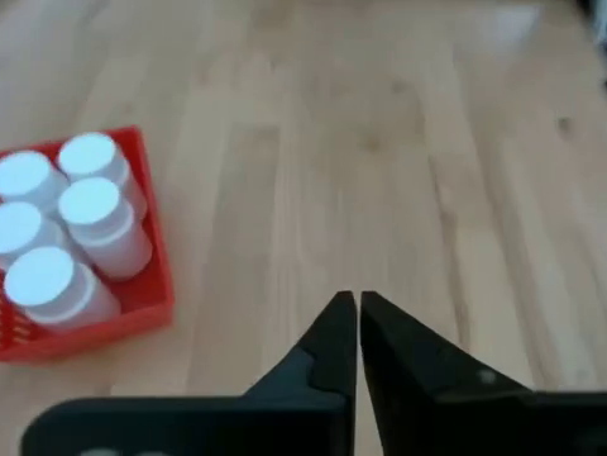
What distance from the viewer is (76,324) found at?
0.784ft

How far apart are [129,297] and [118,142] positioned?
0.369ft

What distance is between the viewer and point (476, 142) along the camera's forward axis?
386 millimetres

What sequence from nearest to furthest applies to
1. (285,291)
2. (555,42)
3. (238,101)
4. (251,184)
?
(285,291) → (251,184) → (238,101) → (555,42)

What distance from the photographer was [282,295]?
0.981 feet

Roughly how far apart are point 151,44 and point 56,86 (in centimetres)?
10.5

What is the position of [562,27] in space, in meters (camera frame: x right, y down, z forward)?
(0.320, -0.248, 0.493)

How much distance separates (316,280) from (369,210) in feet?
0.256

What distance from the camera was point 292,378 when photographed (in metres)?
0.061

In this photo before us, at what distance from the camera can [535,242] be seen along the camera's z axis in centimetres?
32.9

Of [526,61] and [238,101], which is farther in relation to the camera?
[526,61]

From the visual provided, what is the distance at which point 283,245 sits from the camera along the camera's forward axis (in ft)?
1.053

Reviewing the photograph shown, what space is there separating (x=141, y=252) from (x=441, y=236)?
0.228 m

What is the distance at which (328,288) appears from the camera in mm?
303

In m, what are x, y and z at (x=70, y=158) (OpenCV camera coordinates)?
(-0.150, -0.044, 0.267)

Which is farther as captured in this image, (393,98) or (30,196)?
(393,98)

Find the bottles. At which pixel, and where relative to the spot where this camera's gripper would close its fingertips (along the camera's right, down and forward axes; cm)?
(58,237), offset (-16.3, -1.5, 14.4)

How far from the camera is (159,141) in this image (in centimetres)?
37.4

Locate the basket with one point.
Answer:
(143,308)
